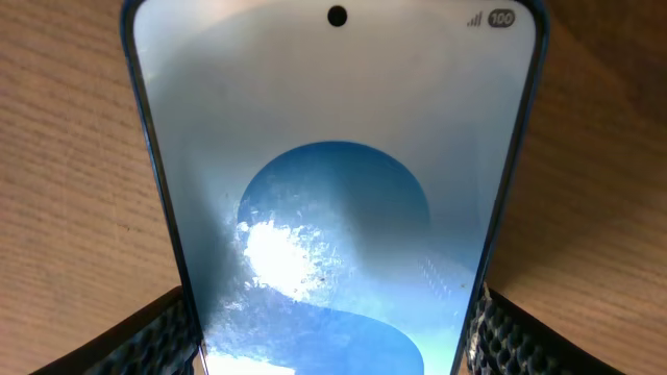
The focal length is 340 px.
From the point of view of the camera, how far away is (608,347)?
10.1cm

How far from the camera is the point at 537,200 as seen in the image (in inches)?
3.26

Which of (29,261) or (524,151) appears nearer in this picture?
(524,151)

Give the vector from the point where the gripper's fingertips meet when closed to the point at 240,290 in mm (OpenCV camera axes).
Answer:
(-24, -7, -8)

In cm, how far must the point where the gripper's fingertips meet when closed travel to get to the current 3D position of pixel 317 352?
1.4

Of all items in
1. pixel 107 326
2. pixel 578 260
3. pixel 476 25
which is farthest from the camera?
pixel 107 326

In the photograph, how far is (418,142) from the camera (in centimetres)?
7.3

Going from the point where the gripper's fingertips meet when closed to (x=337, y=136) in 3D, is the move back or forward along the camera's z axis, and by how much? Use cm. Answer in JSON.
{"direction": "back", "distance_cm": 2.2}

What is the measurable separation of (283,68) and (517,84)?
0.05 m

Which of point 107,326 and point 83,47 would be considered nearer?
point 83,47

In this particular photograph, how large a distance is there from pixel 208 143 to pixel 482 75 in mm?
59

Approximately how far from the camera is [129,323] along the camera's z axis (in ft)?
0.23

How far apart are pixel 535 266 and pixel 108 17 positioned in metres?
0.12

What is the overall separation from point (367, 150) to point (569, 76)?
0.147ft

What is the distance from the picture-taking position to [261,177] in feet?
0.25

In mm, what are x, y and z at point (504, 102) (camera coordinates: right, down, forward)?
(35, -18, 69)

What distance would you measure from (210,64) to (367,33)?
1.26 inches

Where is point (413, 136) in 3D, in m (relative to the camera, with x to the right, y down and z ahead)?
(0.017, -0.011, 0.073)

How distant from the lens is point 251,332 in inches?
3.69

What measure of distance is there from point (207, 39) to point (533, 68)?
0.212 ft

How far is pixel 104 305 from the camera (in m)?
0.11

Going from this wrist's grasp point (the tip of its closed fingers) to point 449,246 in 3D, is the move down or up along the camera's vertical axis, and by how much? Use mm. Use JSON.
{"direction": "up", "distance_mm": 19}

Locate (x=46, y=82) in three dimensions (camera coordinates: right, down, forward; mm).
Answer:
(-68, -25, 79)

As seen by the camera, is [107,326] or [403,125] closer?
[403,125]

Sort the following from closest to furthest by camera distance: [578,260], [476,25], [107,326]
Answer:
[476,25]
[578,260]
[107,326]

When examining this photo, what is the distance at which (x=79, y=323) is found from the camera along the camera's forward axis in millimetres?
115

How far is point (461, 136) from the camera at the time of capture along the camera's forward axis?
73mm
